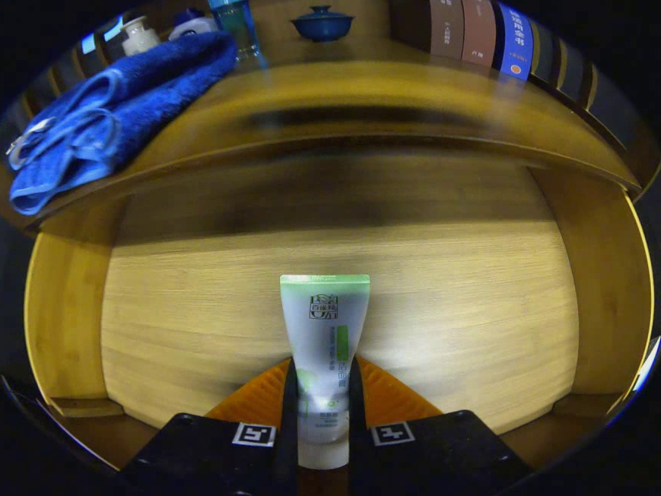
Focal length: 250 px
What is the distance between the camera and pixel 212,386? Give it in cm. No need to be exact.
15

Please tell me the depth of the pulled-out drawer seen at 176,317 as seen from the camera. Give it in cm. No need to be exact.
17

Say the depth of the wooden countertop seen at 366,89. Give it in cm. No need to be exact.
10

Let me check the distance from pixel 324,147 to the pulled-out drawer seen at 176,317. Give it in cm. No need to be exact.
19

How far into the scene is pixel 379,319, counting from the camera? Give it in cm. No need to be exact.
16

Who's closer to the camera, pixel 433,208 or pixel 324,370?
pixel 324,370

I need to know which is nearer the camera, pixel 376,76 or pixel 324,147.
pixel 324,147

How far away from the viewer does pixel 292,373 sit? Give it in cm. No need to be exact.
12

